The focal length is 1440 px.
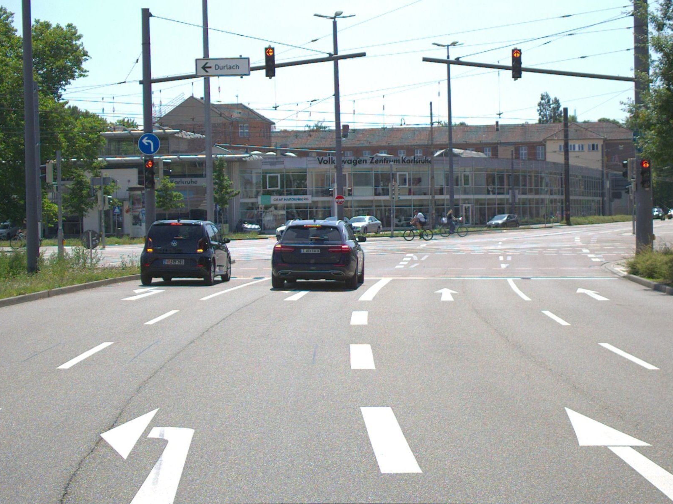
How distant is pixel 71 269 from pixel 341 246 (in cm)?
603

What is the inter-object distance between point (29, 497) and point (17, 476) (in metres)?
0.61

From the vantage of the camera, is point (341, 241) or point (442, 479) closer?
point (442, 479)

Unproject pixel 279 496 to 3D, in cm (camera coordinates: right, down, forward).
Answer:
(-32, 137, 812)

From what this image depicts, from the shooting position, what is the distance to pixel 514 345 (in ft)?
57.8

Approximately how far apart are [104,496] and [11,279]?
73.1 feet

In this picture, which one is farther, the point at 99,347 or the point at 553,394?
the point at 99,347

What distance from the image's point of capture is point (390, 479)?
8.64m

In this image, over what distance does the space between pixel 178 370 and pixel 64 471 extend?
5759 mm

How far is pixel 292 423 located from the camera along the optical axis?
11.0 metres

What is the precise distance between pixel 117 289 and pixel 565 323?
1176 cm

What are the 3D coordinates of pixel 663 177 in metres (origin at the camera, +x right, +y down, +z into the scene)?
(9.12, -2.06, 40.07)

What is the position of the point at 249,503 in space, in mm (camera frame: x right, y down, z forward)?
(-480, 1379, 7963)

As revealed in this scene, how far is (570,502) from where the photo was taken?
7996 millimetres

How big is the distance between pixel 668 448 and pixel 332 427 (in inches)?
98.6

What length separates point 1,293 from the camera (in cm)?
2439

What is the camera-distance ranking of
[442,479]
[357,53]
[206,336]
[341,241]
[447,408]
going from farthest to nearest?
[357,53] > [341,241] > [206,336] > [447,408] > [442,479]

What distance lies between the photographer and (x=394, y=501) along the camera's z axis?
8.00 metres

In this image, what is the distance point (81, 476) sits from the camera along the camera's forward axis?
8.74 m

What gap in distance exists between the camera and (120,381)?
13656 millimetres

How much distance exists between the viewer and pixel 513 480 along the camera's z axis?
341 inches

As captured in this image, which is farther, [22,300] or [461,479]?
[22,300]

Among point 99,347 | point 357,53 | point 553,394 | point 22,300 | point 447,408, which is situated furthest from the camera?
point 357,53
